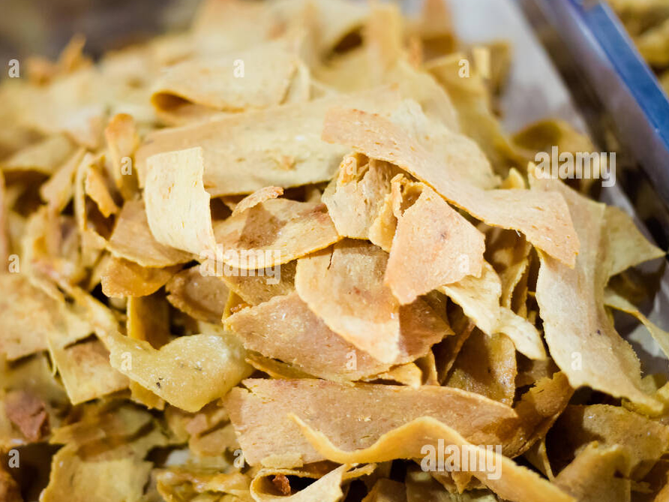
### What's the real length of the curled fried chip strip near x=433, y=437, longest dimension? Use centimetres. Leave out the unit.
8

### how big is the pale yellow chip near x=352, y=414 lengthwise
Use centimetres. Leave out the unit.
8

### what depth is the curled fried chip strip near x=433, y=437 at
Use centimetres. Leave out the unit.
26

